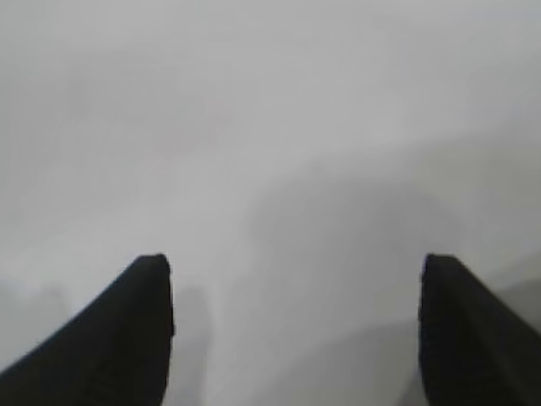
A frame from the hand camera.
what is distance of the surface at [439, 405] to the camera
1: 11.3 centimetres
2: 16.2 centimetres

1

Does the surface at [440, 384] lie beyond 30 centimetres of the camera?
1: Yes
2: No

2

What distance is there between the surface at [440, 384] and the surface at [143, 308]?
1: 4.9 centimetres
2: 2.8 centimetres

1

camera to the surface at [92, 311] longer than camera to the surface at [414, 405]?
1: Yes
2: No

2

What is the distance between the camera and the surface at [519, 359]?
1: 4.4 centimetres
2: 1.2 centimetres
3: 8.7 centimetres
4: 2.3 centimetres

3

